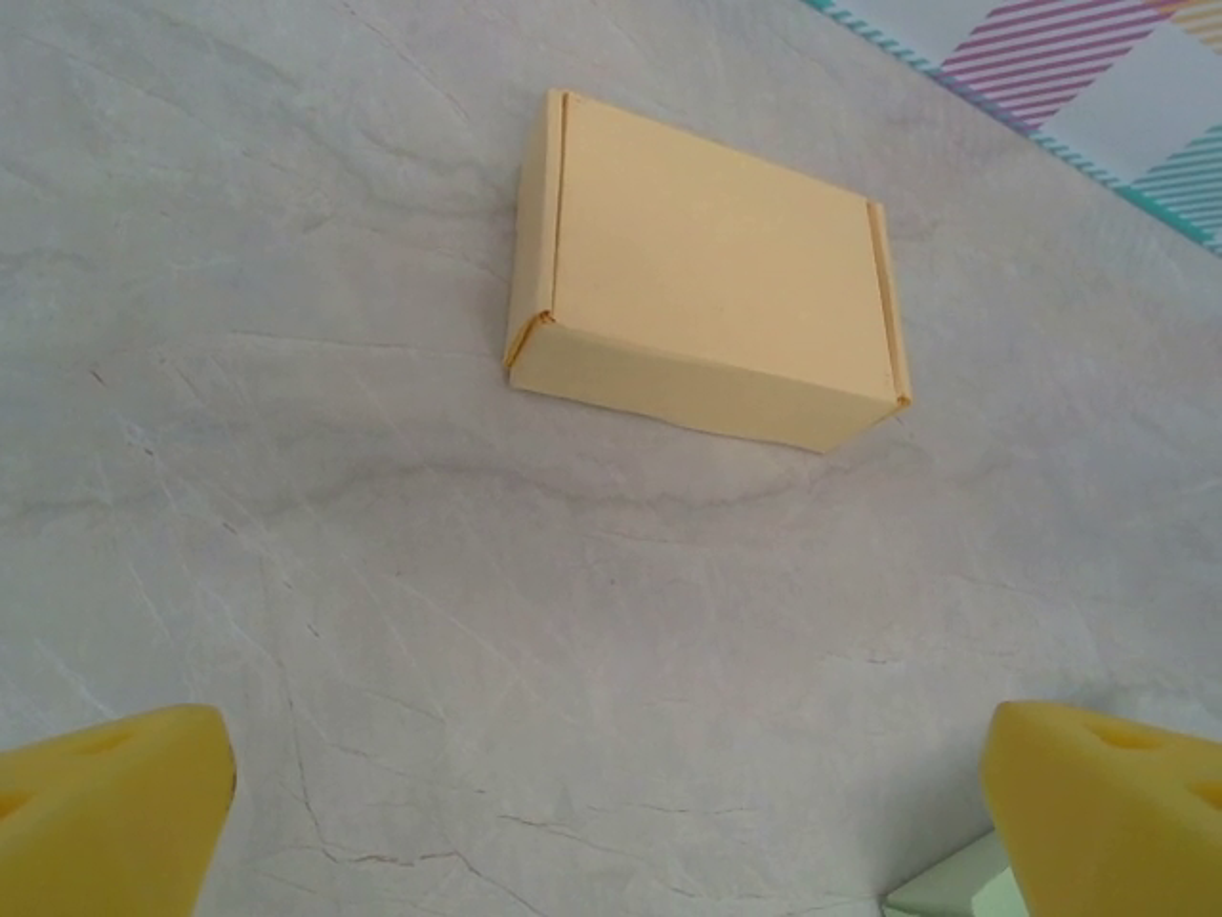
Could you tell me the width of the tan box? I need it in mm.

155mm

What is the depth value of the tan box? I need it in mm.

271mm

